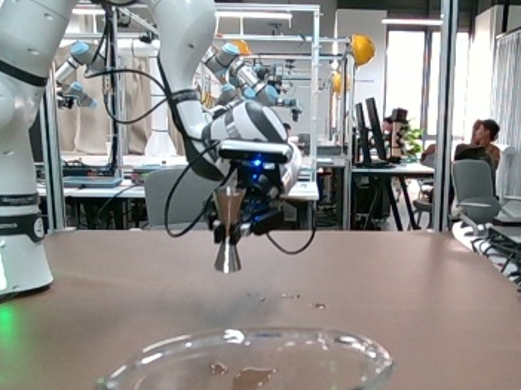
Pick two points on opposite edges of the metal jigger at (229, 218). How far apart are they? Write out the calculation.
Physical size ≈ 13.8 cm
Edges: (229, 186), (229, 272)
Size in the image = 272 - 186 = 86 px
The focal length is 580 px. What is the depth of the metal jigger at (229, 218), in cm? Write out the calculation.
Depth = focal length · physical size / size in the image = 580 · 13.8 / 86 = 93.1 cm
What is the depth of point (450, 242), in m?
1.62
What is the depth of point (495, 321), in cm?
97.3
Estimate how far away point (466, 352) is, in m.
0.84
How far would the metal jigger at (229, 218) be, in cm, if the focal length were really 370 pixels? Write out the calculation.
Depth = focal length · physical size / size in the image = 370 · 13.8 / 86 = 59.4 cm
